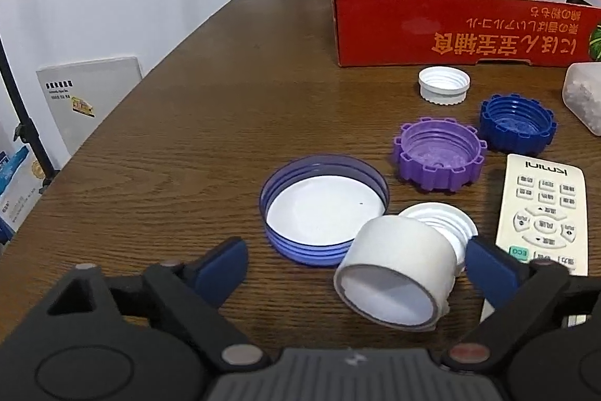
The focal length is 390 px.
**Could you tell me the width of the small white cap at (444, 85)?
(a) 3.8 cm
(b) 6.7 cm
(c) 20.8 cm
(d) 11.8 cm**
(a)

**which is deeper the white tape roll at (392, 248) or the small white cap at (444, 85)
(a) the small white cap
(b) the white tape roll**
(a)

**Tell me the distance from the camera to the cardboard box at (444, 10).
(a) 31.5 cm
(b) 15.1 cm**
(a)

